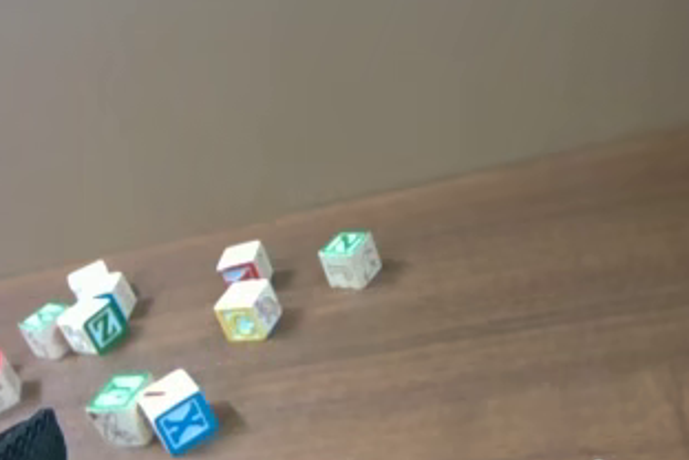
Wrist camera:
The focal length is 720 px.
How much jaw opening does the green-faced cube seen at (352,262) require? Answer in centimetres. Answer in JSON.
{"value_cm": 3.9}
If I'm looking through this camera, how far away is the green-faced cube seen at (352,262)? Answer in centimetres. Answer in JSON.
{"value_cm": 49.8}
